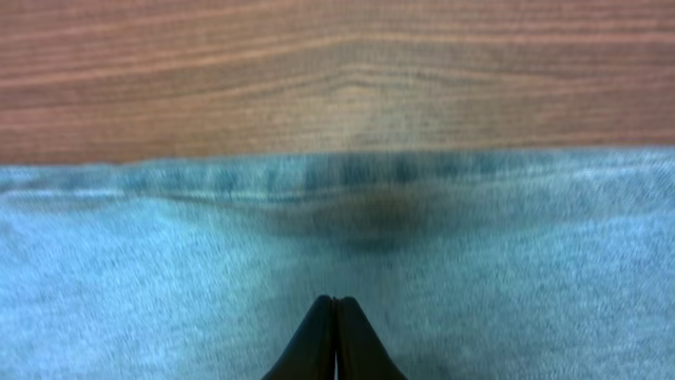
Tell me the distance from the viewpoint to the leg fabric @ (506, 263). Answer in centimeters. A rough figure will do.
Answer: 14 centimeters
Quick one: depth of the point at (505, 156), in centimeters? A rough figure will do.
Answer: 14 centimeters
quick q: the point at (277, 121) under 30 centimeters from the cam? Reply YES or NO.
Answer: YES
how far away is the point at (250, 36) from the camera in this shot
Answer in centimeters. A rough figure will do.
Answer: 15 centimeters
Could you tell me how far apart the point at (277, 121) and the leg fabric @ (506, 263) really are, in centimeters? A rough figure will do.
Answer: 11 centimeters
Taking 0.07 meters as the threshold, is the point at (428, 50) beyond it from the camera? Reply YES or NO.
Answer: YES
